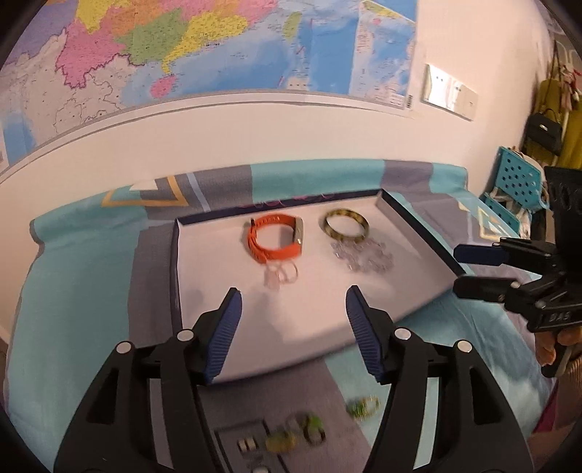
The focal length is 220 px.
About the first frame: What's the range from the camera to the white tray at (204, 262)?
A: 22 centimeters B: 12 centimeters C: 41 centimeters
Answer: A
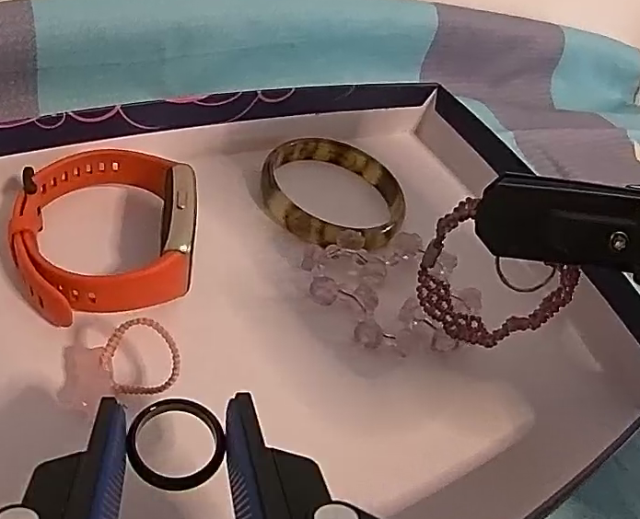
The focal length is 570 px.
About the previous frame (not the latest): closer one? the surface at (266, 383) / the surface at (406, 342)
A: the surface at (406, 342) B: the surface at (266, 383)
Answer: A
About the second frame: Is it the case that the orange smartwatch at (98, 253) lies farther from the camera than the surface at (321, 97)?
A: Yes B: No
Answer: B
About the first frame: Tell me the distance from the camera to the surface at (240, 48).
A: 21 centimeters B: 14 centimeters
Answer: A
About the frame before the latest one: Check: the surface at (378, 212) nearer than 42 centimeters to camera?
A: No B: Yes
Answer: B
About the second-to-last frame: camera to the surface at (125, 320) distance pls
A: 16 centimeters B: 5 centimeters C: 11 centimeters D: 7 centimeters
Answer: A
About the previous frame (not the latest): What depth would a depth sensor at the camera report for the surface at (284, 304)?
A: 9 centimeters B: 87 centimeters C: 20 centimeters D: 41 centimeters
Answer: C
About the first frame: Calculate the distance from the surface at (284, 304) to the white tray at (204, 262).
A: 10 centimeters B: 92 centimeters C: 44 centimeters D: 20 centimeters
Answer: A
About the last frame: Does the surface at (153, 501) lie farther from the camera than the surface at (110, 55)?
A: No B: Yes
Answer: A
